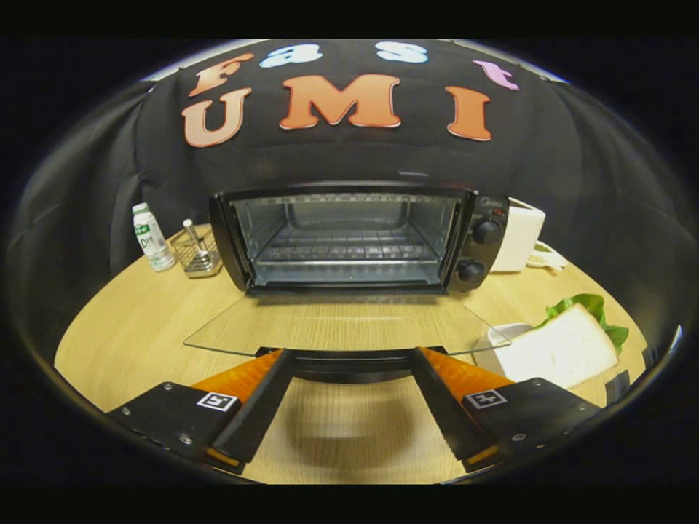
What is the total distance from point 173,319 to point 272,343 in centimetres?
20.4

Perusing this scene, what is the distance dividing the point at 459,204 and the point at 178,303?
48.0 centimetres

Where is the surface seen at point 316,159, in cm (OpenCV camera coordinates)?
(-10.5, -37.2, 68.6)

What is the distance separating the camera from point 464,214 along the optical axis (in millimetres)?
252

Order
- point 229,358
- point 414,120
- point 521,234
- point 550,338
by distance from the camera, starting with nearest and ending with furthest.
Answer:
point 550,338 → point 229,358 → point 521,234 → point 414,120

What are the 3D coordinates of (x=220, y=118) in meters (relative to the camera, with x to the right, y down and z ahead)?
(-0.447, -0.574, 0.582)

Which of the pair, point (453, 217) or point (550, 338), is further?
point (453, 217)

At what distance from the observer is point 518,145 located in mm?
580

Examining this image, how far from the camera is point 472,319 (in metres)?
0.294

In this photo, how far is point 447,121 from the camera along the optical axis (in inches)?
22.72

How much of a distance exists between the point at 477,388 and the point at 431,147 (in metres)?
0.762

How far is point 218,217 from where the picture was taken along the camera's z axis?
25.2 cm

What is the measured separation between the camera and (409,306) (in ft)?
1.080

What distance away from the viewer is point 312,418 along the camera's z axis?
0.183 metres

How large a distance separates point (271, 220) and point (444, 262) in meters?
0.284

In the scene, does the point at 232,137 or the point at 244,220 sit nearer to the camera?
the point at 244,220

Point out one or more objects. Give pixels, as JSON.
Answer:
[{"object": "sandwich", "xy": [561, 346]}, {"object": "black toaster oven", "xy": [346, 236]}, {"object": "round wooden tabletop", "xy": [135, 327]}]

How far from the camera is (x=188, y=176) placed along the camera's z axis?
0.712m
